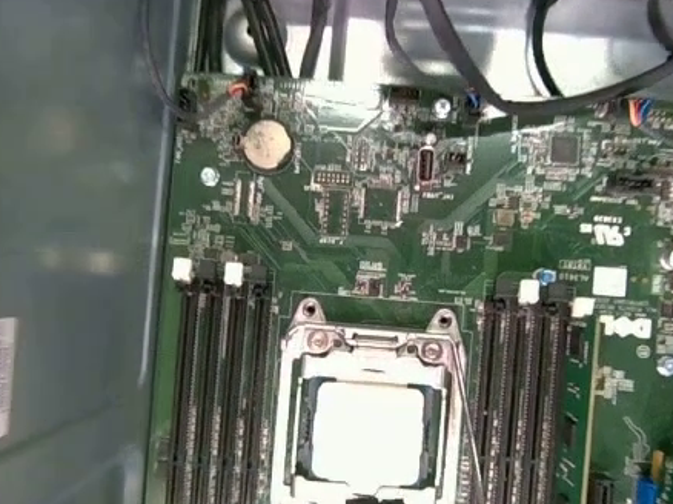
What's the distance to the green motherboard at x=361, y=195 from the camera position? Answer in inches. Its depth is about 10.0 inches.
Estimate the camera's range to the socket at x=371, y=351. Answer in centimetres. Depth: 24.5 centimetres.
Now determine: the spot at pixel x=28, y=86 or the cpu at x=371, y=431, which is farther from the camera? It would be the cpu at x=371, y=431.
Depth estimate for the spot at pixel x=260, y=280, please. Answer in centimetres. The depth is 23.6 centimetres.
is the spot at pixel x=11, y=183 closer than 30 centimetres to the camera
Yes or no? yes
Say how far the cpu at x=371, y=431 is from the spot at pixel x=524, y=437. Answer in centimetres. Somewhere around 6.2 centimetres.
